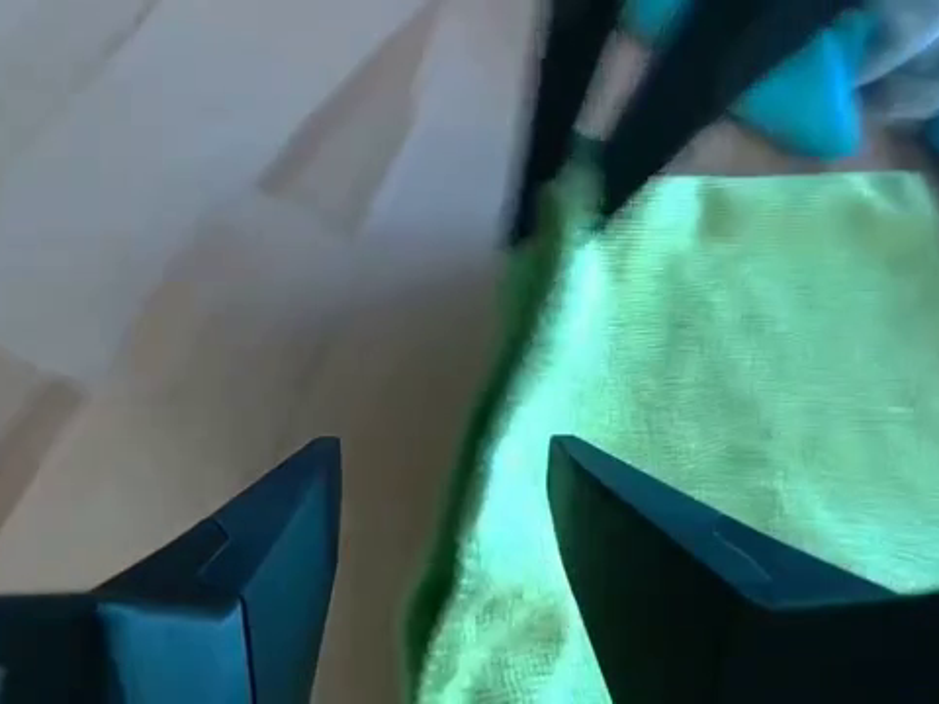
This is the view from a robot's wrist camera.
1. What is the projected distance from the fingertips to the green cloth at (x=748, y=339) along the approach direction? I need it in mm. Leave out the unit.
100
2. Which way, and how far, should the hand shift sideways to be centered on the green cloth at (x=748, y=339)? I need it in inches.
4.2 to the right
